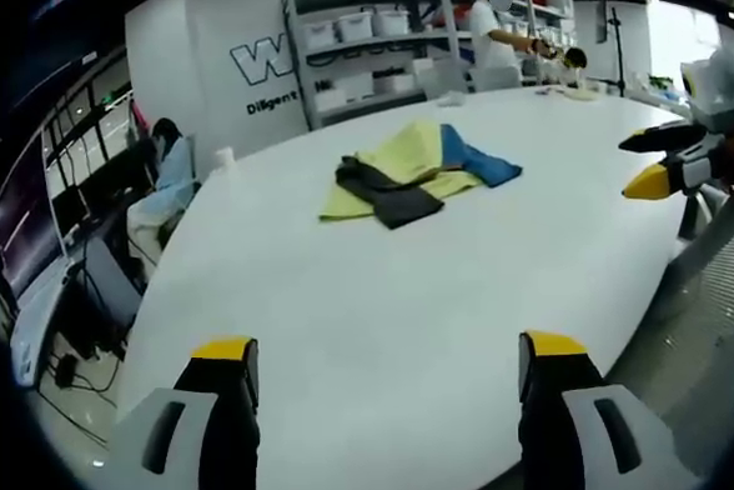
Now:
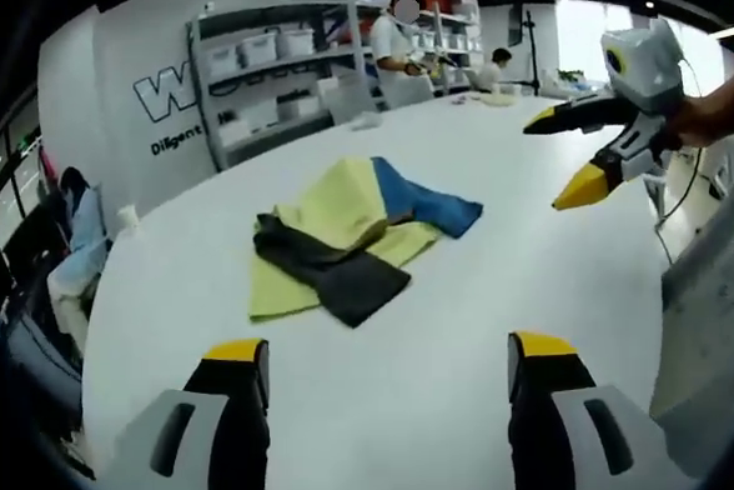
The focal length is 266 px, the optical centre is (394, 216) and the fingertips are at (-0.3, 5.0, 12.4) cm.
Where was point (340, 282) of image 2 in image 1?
[392, 201]
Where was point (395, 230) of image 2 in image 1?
[445, 175]
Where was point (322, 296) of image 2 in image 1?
[376, 209]
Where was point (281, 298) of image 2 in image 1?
[346, 208]
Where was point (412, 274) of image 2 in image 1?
[446, 203]
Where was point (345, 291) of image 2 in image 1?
[393, 207]
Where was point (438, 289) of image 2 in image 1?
[467, 219]
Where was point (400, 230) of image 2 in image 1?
[448, 176]
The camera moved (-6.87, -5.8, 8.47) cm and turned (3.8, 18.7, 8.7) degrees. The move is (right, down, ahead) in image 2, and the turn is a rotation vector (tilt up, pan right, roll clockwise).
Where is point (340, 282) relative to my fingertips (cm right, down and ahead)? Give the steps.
Same point in image 1: (392, 201)
Lens distortion: small
Corrected for the turn = (392, 201) rotated by (-3.8, -18.7, -8.7) degrees = (301, 226)
Disparity in y = 226 - 282 = -56 px
Pixels from centre = 226 - 216 = 10 px
Depth = (focal length * move down - pixels from centre * move ahead) / disparity = (266 * (-5.8) - 10 * 8.47) / (-56) = (-1542.8 - 84.7) / (-56) = -1627.5 / (-56) = 29.1 cm
Right of the camera: about -6.1 cm
Down from the camera: about 7.5 cm
Offset = (right, down, depth) - fingertips = (-6.1, 7.5, 29.1) - (-0.3, 5.0, 12.4) = (-5.8, 2.5, 16.7) cm
Between the fingers? no
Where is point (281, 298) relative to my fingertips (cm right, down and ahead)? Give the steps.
Same point in image 1: (346, 208)
Lens distortion: too large to triangulate
Estimated depth: about 27.3 cm
Right of the camera: about -12.9 cm
Down from the camera: about 9.2 cm
Offset = (right, down, depth) - fingertips = (-12.9, 9.2, 27.3) - (-0.3, 5.0, 12.4) = (-12.6, 4.2, 14.9) cm
Between the fingers? no
